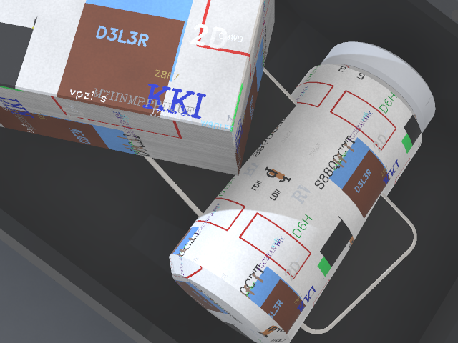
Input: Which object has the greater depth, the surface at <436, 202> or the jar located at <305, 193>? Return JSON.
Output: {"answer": "surface at <436, 202>"}
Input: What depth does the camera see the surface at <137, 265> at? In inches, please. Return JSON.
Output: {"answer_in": 14.1}
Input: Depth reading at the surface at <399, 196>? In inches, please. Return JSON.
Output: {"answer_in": 15.5}
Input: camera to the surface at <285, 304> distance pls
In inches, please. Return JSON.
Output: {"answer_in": 12.0}
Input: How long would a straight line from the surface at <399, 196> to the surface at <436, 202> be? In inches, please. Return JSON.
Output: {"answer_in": 0.8}
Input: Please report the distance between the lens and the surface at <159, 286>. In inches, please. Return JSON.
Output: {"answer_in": 14.1}
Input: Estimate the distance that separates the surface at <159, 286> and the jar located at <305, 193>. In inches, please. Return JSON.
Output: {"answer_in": 3.7}
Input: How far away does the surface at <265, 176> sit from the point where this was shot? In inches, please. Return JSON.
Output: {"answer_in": 12.6}
